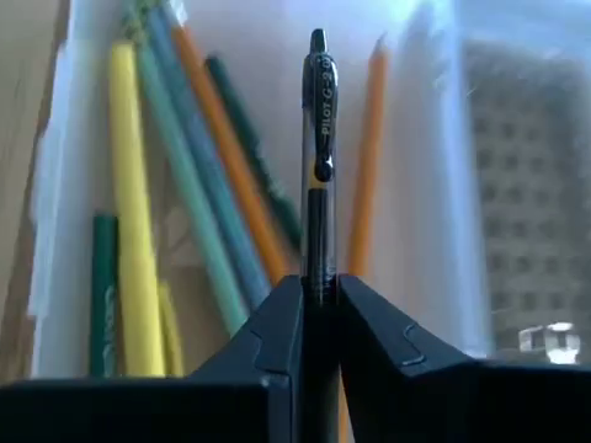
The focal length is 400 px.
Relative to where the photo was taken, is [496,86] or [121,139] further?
[496,86]

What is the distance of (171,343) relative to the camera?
13.1cm

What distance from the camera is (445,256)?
148 mm

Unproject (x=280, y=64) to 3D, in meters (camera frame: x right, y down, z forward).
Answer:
(-0.007, -0.068, 0.172)

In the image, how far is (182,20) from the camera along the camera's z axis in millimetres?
154

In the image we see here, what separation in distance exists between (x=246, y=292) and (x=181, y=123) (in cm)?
6.6

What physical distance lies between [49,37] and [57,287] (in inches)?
3.64

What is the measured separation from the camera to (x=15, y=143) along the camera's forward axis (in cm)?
13.1

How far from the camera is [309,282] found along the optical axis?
9.4 cm

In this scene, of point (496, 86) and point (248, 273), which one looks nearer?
point (248, 273)

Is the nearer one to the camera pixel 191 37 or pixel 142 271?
pixel 142 271

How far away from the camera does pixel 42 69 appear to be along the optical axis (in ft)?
0.457

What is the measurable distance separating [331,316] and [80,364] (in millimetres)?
85

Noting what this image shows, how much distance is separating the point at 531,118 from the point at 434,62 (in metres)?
0.091

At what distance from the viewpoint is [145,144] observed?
143 mm

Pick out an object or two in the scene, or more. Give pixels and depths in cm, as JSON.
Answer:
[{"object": "black pen", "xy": [320, 135], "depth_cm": 9.9}]

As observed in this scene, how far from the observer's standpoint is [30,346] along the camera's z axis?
12.1cm

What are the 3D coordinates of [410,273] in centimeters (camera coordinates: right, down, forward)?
(4.5, 2.1, 16.1)
